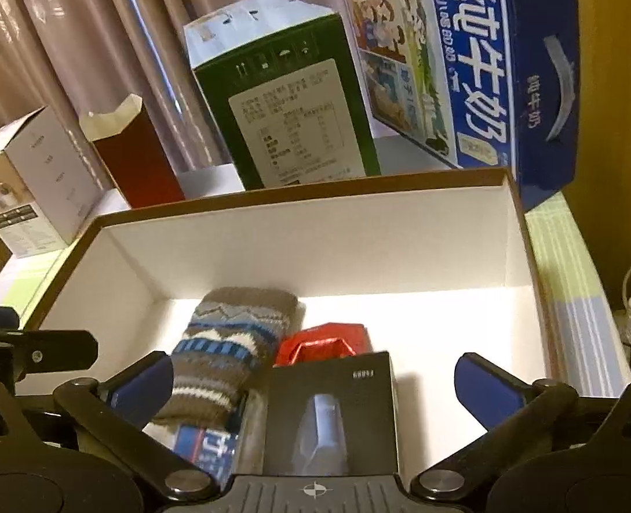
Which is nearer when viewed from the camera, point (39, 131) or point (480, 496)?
point (480, 496)

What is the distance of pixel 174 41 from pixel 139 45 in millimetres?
120

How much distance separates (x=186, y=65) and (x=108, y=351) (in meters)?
1.164

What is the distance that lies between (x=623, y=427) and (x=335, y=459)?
18.8cm

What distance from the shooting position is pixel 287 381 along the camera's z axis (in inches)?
10.69

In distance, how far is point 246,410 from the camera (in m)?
0.282

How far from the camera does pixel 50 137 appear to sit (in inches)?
21.27

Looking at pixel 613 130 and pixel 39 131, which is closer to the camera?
pixel 613 130

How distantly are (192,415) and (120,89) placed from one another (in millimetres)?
1406

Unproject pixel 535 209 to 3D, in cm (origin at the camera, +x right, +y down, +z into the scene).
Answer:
(21.0, -4.4, 37.6)

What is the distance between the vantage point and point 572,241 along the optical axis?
0.337 m

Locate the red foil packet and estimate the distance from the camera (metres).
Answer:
[323, 340], 0.303 metres

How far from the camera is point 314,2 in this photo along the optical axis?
1.132 metres

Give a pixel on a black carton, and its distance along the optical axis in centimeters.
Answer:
(332, 419), 24.4 centimeters

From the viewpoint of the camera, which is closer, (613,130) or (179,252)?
(179,252)

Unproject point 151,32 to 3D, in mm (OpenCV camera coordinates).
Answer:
(-519, -707, 1170)

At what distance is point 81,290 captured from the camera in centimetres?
33.3

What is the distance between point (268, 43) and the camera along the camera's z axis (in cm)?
30.6

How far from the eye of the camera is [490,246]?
0.961ft
